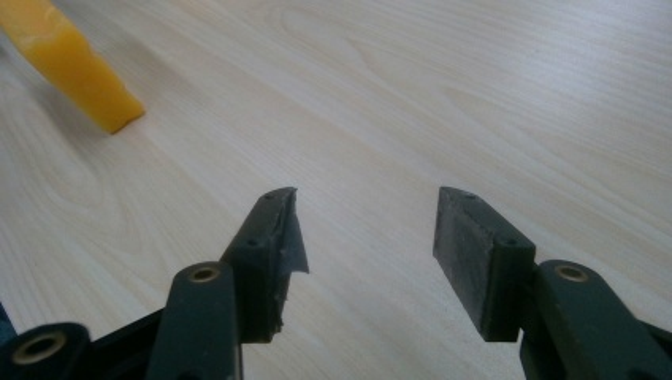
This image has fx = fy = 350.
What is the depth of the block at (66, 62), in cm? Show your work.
Real size ≈ 2.9 cm
Opposite edges: (49, 80), (87, 41)
Apparent size = √((87 − 49)² + (80 − 41)²) = 54 px
Depth = focal length × real size / apparent size = 350 × 2.9 / 54 = 18.8 cm
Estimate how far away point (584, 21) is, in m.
0.243
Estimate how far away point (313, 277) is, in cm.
16.6
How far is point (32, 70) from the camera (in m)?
0.267
